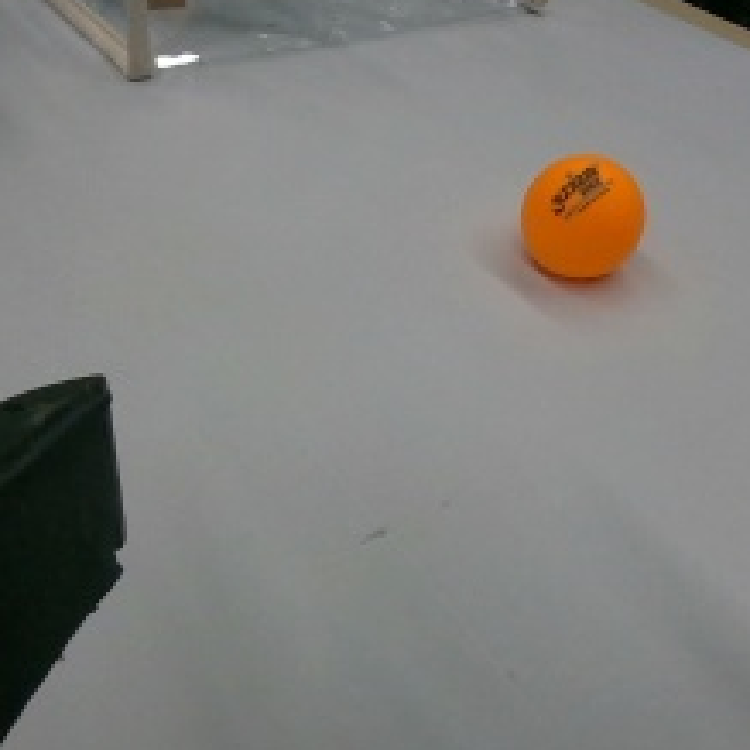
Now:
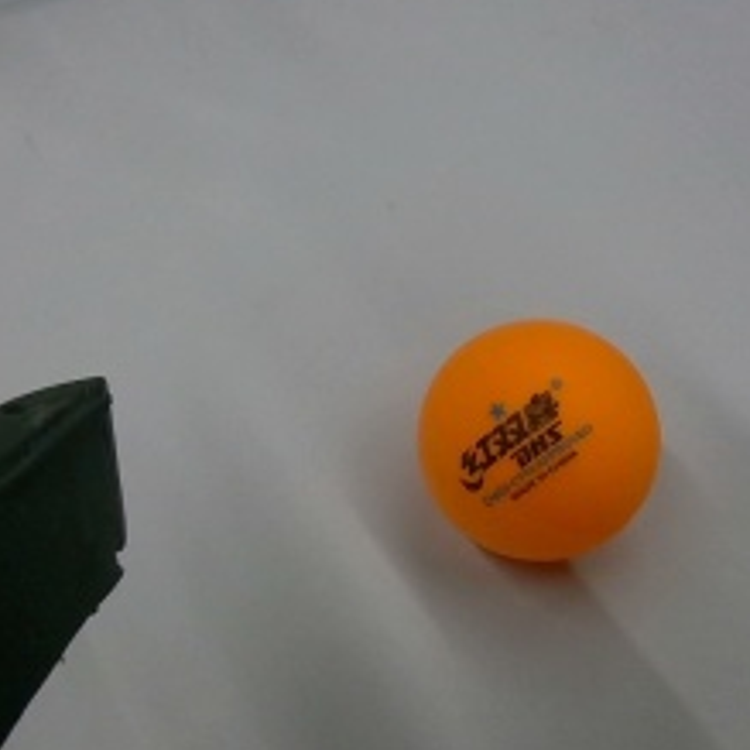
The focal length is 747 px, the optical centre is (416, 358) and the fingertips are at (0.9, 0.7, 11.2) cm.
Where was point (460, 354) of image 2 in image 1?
[541, 173]
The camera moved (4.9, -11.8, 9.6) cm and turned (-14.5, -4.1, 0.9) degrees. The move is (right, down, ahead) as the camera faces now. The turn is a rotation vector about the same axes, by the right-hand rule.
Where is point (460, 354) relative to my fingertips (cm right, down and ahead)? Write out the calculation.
Match in image 1: (541, 173)
Lens distortion: small
Corrected for the turn = (541, 173) rotated by (14.5, 4.1, -0.9) degrees = (608, -54)
Shift in y = -54 - 354 = -408 px
Pixels from centre = -54 - 358 = -412 px
Depth = (focal length · move down - pixels from centre · move ahead) / shift = (747 · (-11.8) - (-412) · 9.6) / (-408) = (-8814.6 - (-3955.2)) / (-408) = -4859.4 / (-408) = 11.9 cm
Right of the camera = (x - centre x) · depth / focal length = (460 - 416) · 11.9 / 747 = 0.7 cm
Down from the camera = (y - centre y) · depth / focal length = (354 - 358) · 11.9 / 747 = -0.1 cm
Offset = (right, down, depth) - fingertips = (0.7, -0.1, 11.9) - (0.9, 0.7, 11.2) = (-0.2, -0.8, 0.7) cm
Between the fingers? maybe
